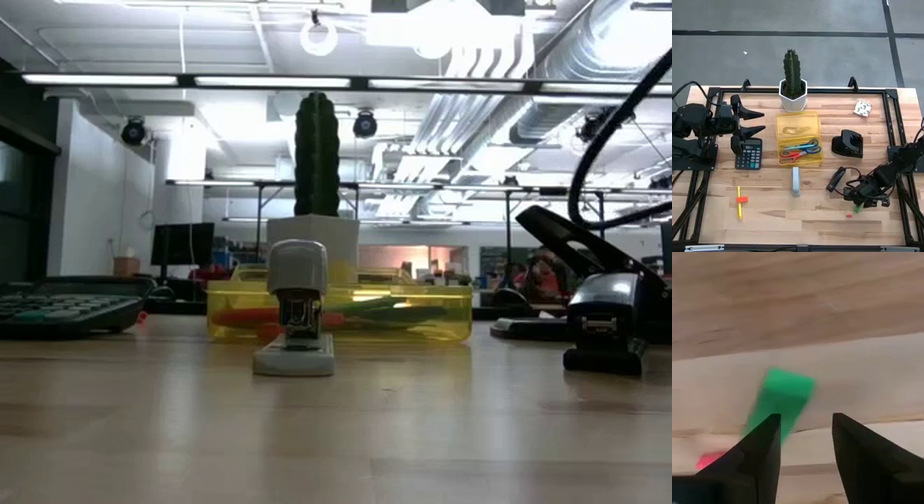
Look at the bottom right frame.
The green eraser @ (781, 401) lies ahead of the gripper tips, along the gripper axis, by 11 mm.
The left-right offset of the green eraser @ (781, 401) with respect to the end effector is 13 mm left.
In the gripper frame, the vertical correction needed to align with the green eraser @ (781, 401) is 5 mm up.
